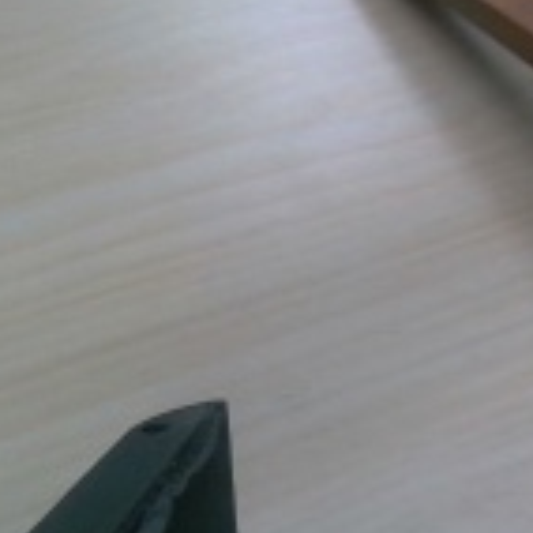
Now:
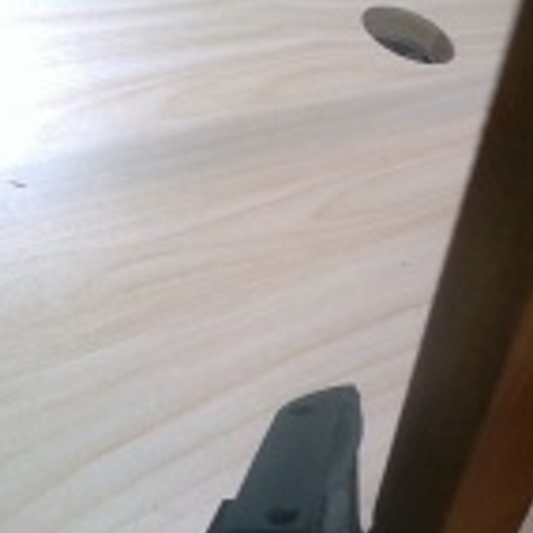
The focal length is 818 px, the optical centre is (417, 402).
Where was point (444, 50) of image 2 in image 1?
out of view
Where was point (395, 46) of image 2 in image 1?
out of view
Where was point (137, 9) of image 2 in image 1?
out of view
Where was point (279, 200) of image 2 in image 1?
out of view
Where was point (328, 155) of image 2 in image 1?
out of view
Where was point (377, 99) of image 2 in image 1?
out of view
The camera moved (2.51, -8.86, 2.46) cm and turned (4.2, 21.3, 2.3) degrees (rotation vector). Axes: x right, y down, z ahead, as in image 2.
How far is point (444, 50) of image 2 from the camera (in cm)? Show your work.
Same point in image 1: out of view, so can't triangulate
Estimated depth ≈ 41.5 cm
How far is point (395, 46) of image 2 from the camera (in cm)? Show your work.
Same point in image 1: out of view, so can't triangulate
Estimated depth ≈ 40.0 cm
